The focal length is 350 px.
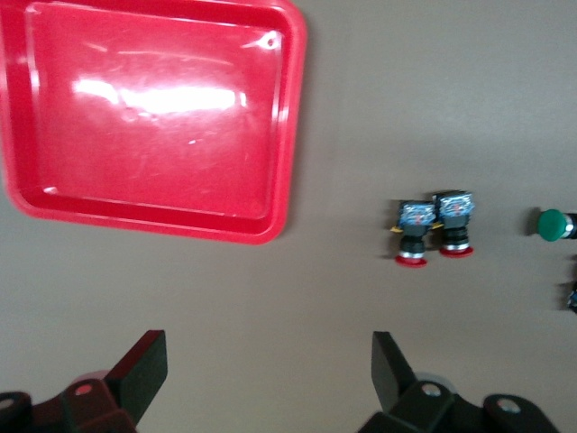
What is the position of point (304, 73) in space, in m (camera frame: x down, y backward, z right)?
(-0.165, -0.391, 0.014)

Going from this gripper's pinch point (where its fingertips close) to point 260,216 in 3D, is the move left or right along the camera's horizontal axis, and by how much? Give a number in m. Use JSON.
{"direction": "left", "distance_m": 0.028}

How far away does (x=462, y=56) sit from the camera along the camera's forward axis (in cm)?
38.1

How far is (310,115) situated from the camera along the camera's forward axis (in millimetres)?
403

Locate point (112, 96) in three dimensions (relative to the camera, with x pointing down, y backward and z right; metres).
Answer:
(-0.144, -0.404, -0.208)

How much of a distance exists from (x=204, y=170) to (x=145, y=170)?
0.238 feet

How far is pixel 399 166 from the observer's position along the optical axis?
41.5 centimetres

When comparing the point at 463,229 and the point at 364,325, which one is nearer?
the point at 463,229

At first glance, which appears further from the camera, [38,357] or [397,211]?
[38,357]

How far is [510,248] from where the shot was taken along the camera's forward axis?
0.44m

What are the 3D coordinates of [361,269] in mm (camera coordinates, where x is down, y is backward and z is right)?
(63, -453, 91)

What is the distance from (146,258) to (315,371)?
282mm

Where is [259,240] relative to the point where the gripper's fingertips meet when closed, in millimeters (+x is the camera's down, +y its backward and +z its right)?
(-39, -249, -28)

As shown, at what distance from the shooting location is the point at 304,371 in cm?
49.7

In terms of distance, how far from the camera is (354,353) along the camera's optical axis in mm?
487

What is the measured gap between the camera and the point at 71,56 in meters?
0.39

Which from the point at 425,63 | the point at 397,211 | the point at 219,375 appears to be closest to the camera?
the point at 425,63

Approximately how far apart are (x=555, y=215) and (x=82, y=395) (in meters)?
0.48

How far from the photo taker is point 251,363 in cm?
49.7

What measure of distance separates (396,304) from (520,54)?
1.067ft

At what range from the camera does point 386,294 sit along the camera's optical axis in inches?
18.16

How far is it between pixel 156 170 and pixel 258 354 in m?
0.29

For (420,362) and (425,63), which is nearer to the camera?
(425,63)

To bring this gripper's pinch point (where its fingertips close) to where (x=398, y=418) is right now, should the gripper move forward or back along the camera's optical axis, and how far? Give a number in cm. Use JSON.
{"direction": "back", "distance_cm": 7.8}

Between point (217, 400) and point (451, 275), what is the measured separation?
378 mm

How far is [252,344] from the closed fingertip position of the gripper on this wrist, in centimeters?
34.5

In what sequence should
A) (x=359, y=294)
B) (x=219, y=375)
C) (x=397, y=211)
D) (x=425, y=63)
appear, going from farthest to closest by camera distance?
(x=219, y=375), (x=359, y=294), (x=397, y=211), (x=425, y=63)
